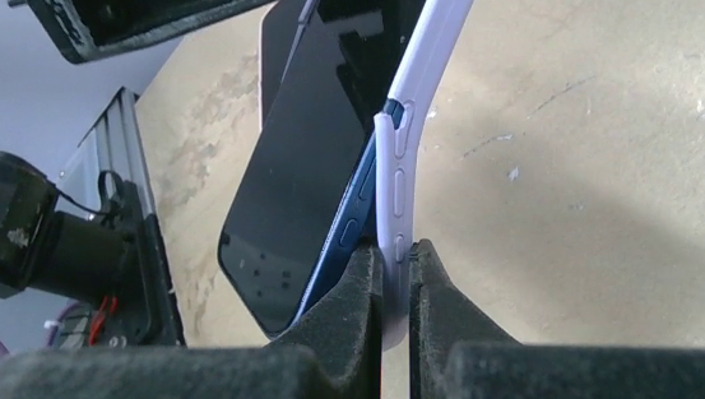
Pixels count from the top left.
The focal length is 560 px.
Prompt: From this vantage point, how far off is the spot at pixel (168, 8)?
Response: ~14.8 centimeters

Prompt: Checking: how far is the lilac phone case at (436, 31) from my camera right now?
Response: ~12.2 centimeters

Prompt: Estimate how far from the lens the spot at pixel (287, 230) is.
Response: ~15.8 centimeters

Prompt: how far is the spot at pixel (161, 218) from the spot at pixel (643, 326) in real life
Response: ~40.4 centimeters

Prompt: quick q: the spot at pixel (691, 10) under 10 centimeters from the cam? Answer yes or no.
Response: No

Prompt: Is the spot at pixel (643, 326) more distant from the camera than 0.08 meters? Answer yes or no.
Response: Yes

